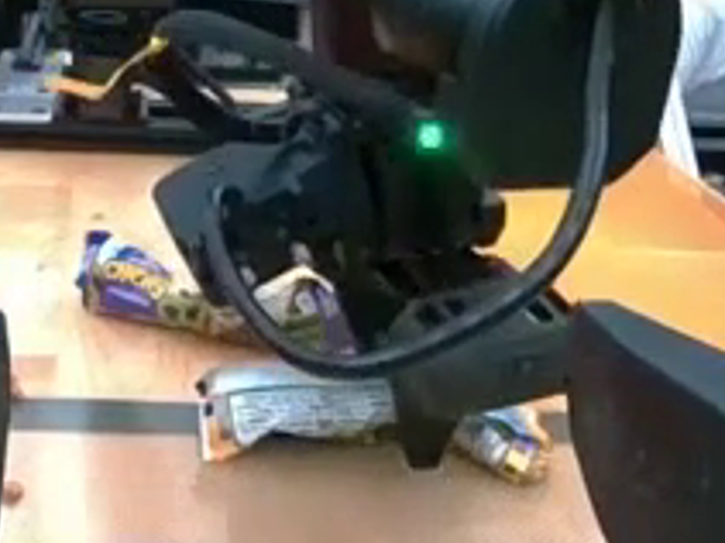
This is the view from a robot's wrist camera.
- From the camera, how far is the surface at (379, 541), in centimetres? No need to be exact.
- I'd estimate 41 cm.
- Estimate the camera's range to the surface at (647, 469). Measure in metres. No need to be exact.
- The surface at (647, 469) sits about 0.10 m away.
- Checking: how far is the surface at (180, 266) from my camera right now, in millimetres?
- That's 591 mm.
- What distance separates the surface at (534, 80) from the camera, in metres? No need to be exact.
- It's about 0.29 m away.
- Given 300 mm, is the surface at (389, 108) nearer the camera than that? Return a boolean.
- false
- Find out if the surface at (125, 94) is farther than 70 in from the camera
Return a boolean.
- false
